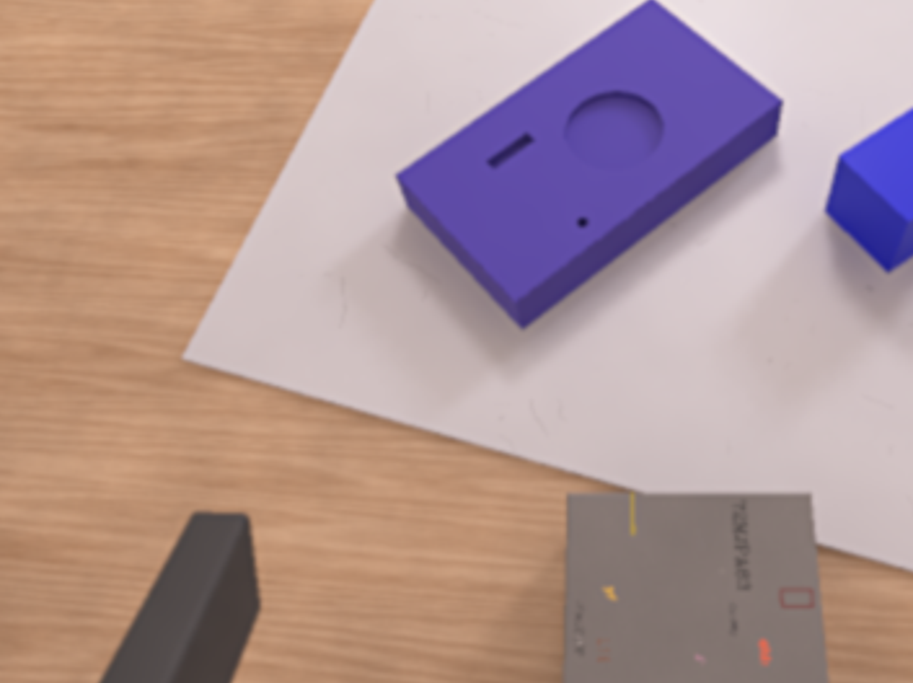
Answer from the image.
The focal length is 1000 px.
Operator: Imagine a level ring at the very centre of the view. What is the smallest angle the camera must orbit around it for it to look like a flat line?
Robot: About 61 degrees
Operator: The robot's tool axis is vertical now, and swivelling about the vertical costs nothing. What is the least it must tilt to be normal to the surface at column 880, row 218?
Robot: About 89 degrees
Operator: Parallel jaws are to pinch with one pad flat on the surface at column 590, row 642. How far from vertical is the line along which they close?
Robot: About 0 degrees
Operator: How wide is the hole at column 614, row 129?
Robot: About 4 cm
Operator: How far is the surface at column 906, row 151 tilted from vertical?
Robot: About 90 degrees
